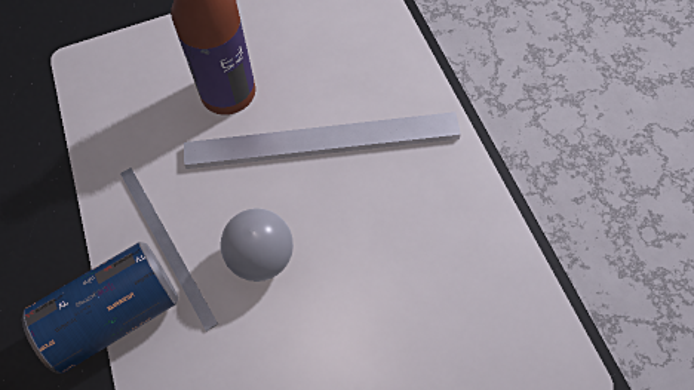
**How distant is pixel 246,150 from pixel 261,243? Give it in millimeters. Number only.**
138

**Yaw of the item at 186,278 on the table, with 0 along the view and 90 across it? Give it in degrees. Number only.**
33

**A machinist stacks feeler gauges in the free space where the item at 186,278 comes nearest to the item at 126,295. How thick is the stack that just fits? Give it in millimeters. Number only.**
7

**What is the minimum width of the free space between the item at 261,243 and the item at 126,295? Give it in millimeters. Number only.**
52

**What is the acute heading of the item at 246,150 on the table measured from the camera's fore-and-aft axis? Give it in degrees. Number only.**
84

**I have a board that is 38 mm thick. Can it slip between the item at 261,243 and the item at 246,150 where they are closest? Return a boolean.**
true

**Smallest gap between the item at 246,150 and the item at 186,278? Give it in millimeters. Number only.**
48

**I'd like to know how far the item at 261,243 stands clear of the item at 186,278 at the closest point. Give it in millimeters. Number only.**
40

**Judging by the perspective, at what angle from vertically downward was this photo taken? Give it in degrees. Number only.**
26

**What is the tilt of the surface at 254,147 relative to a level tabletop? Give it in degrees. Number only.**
0

